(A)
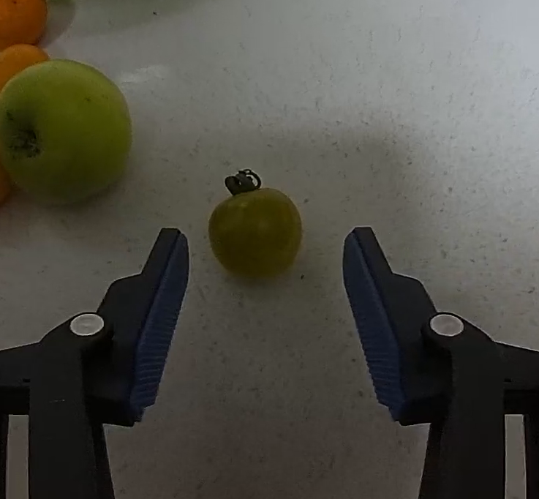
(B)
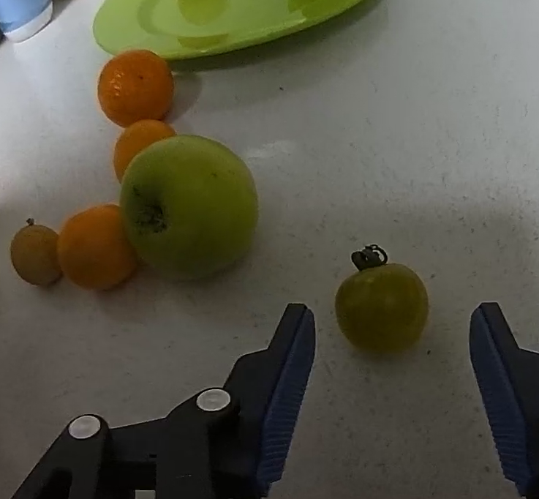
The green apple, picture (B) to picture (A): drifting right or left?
left
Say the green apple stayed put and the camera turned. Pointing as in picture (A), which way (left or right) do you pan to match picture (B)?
left
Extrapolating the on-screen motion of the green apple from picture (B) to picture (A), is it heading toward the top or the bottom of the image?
the top
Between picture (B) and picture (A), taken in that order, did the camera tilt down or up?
down
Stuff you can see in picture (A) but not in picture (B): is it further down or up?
down
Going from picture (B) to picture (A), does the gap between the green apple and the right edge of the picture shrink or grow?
grow
